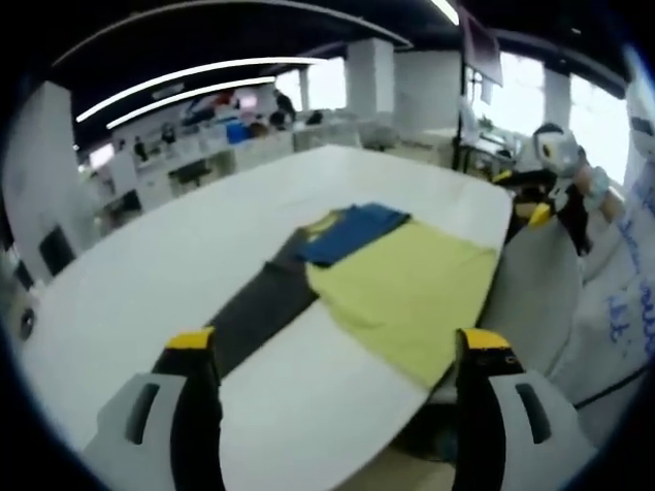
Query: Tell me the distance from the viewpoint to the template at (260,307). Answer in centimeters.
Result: 35.9 centimeters
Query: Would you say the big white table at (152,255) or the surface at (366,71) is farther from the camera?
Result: the surface at (366,71)
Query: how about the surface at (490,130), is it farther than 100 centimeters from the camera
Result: yes
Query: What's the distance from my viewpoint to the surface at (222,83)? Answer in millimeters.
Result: 4447 millimeters
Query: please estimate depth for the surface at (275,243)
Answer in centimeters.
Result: 51.4 centimeters
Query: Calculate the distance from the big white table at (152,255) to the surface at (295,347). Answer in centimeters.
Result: 53.8 centimeters
